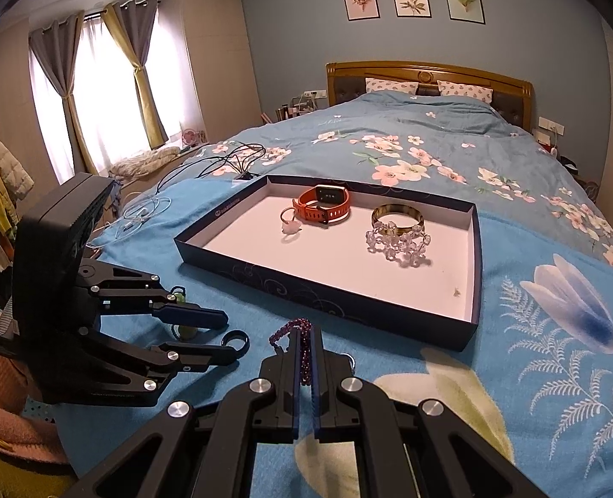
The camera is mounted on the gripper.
Next, the distance between the surface at (428,79) and the surface at (188,120).
A: 3.4 feet
B: 7.4 feet
C: 1.6 feet
B
Next, the distance between the surface at (189,289) and the surface at (384,76).
A: 7.5 feet
B: 4.6 feet
A
Next, the distance between the surface at (280,156) and the surface at (220,332).
A: 2.8 feet
B: 1.5 feet
A
